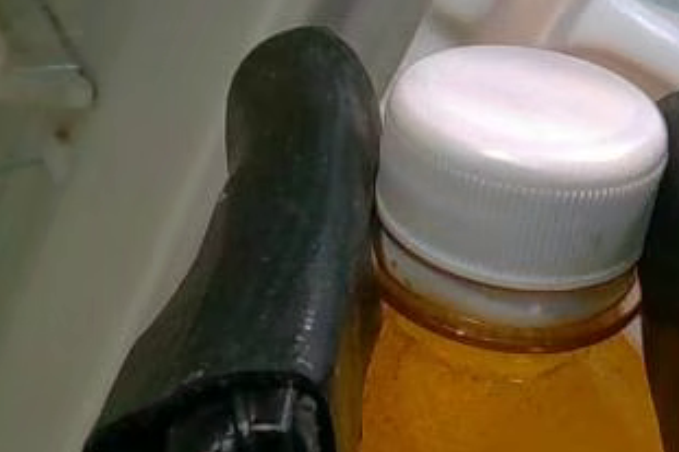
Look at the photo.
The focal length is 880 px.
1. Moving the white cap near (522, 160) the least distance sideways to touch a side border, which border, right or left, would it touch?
right
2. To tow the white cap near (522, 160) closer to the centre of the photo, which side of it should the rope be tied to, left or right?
left
